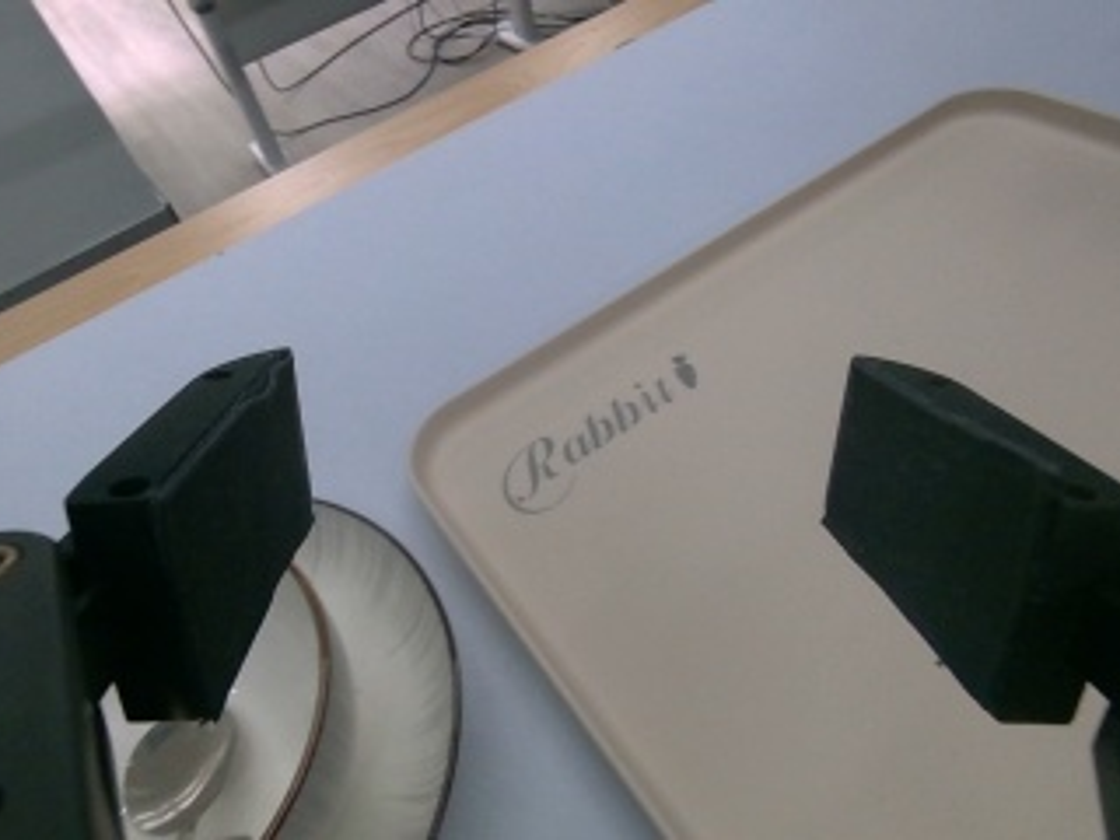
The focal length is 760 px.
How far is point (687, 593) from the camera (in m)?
0.27
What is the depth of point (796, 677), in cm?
24.0
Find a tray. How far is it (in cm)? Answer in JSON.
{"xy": [1020, 253], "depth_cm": 33.8}
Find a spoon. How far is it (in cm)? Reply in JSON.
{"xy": [180, 757], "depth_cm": 21.9}
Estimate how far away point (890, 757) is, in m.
0.22
